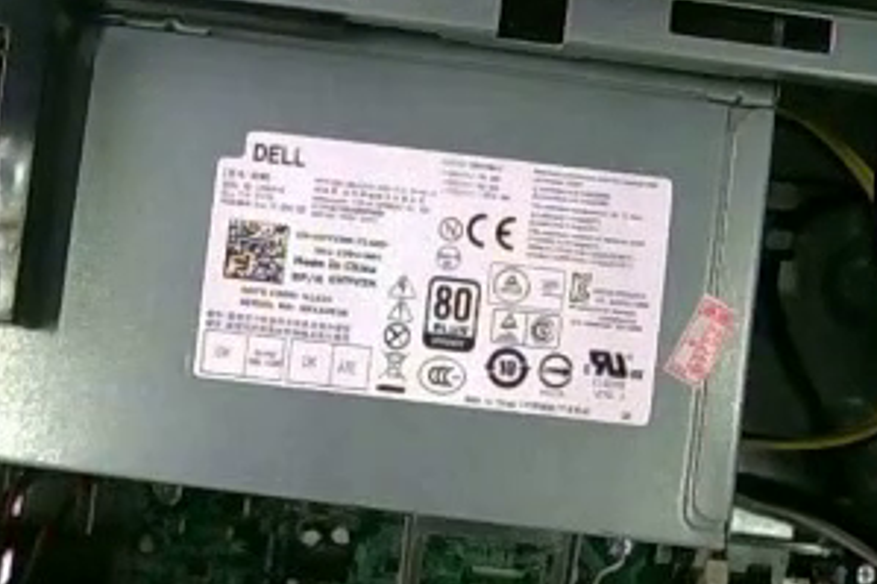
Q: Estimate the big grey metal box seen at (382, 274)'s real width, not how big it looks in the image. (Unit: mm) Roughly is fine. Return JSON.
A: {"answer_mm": 78}
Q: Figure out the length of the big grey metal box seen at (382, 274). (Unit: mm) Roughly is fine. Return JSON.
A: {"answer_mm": 116}
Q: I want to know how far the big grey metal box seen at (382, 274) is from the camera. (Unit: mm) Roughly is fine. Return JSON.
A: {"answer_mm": 198}
